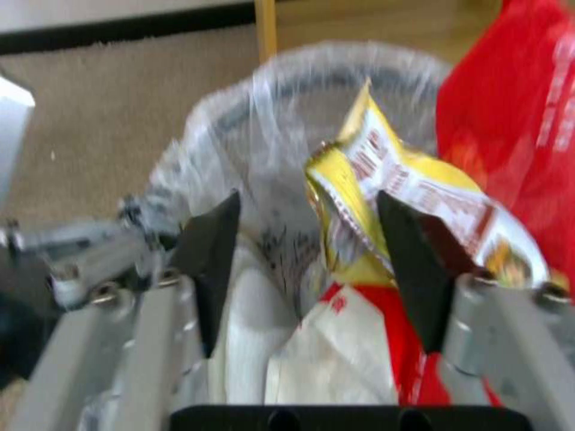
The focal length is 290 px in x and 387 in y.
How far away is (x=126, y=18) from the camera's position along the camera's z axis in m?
0.751

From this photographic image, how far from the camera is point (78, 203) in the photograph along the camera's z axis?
51.3 cm

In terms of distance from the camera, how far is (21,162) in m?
0.558

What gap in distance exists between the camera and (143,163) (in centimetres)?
55.2
